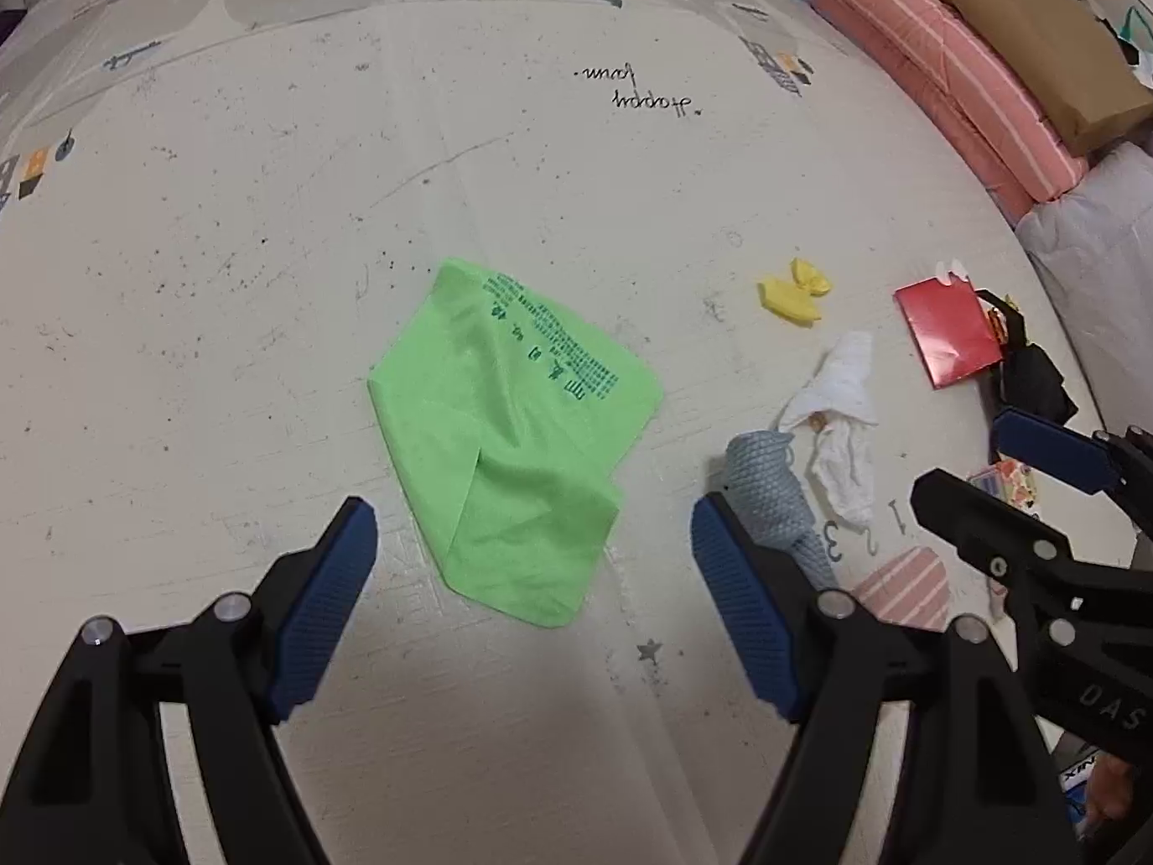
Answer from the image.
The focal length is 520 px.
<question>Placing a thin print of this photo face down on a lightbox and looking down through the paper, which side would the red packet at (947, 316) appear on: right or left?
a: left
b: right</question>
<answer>a</answer>
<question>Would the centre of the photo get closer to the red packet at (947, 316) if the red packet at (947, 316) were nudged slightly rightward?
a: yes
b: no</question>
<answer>b</answer>
